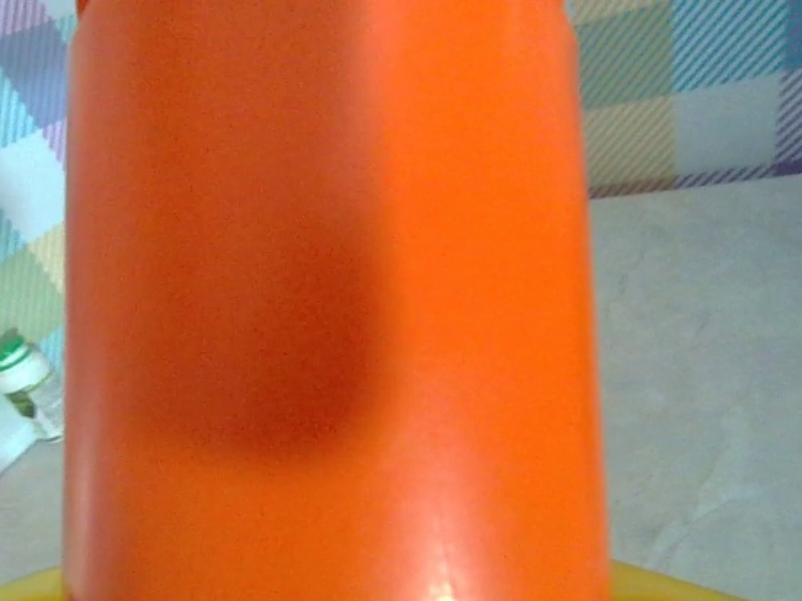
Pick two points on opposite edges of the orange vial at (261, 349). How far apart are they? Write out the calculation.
Actual size ≈ 5.4 cm
Endpoints: (67, 349), (596, 349)
Apparent size = 596 − 67 = 529 px
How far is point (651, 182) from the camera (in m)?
0.638
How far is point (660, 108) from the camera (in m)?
0.590
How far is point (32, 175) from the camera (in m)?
0.598
